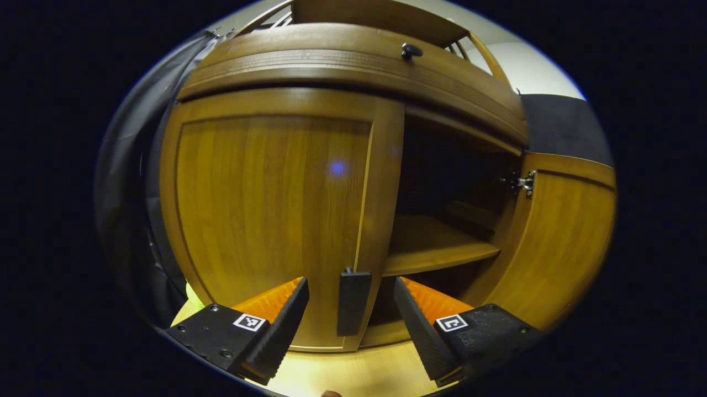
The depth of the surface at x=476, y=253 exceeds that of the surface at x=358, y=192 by 42 mm.
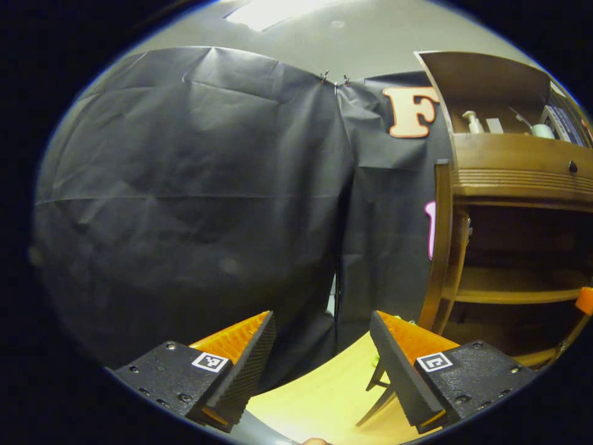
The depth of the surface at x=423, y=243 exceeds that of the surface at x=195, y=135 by 209 mm.
